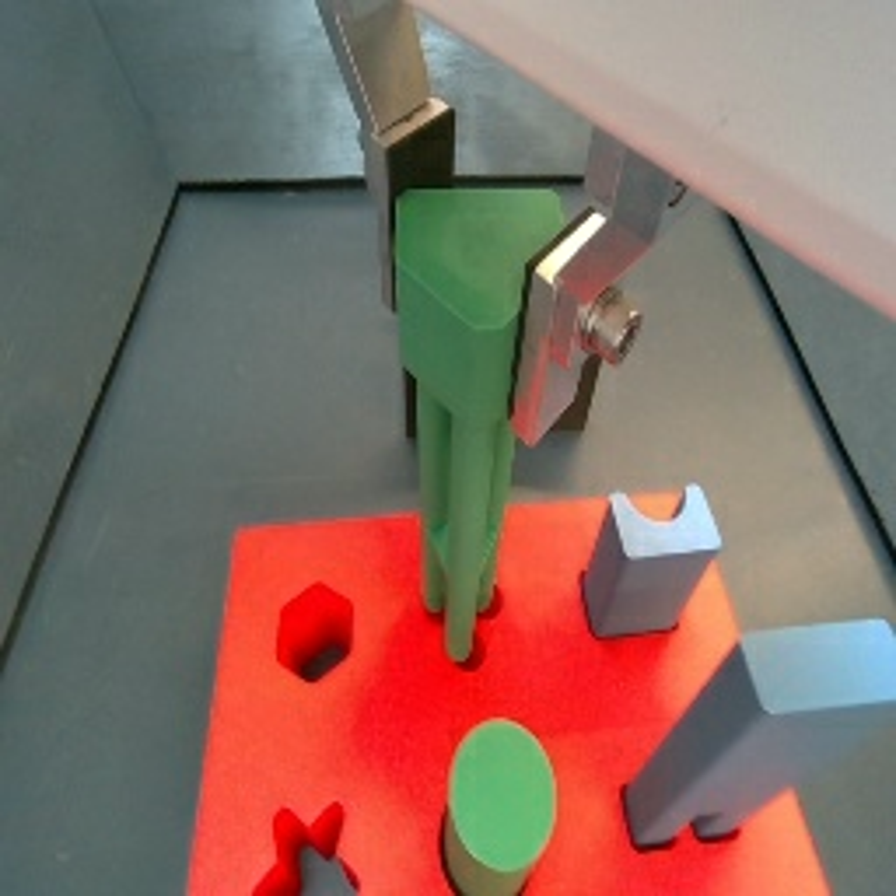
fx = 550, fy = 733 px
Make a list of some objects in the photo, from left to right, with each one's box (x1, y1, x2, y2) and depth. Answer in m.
- red board with holes: [189, 500, 830, 896]; 0.225 m
- green cylinder: [444, 718, 556, 896]; 0.164 m
- gray plastic block: [584, 483, 721, 637]; 0.209 m
- gray plastic block: [623, 620, 896, 847]; 0.127 m

